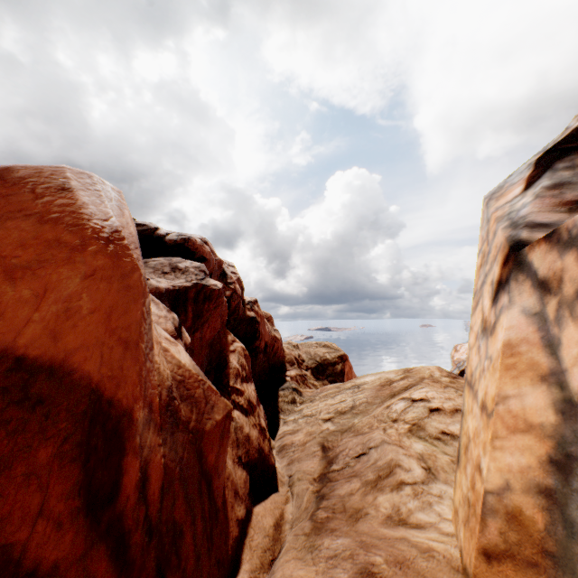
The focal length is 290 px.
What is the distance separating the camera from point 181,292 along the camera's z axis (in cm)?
949

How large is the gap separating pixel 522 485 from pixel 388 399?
10.4 meters

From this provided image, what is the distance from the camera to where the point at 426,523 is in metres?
6.29

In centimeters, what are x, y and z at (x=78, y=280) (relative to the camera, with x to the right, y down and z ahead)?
(-122, -5, 167)

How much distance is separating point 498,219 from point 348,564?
8100mm

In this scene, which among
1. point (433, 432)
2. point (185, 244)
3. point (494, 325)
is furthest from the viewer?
point (185, 244)

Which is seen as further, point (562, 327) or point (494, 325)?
point (494, 325)

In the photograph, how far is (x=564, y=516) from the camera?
3.09 metres

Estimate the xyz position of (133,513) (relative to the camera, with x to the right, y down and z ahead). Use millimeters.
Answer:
(-810, 1166, 1502)

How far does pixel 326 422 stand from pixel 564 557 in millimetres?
11918

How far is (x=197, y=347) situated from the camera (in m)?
10.0

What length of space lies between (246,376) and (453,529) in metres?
9.57

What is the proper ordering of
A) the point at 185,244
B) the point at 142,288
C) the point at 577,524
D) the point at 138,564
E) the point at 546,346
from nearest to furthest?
the point at 138,564, the point at 142,288, the point at 577,524, the point at 546,346, the point at 185,244

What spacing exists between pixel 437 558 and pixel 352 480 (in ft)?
11.2

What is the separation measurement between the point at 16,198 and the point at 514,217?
26.9 feet

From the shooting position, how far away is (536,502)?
11.1 ft

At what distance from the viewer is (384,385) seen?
15344mm

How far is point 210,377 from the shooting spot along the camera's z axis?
12.1 metres

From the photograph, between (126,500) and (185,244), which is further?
(185,244)

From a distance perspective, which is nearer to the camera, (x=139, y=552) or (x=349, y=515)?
(x=139, y=552)

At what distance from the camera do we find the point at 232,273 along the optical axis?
2166 cm

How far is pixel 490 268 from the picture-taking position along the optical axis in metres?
6.69

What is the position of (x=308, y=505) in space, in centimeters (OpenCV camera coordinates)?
(58, 646, 863)
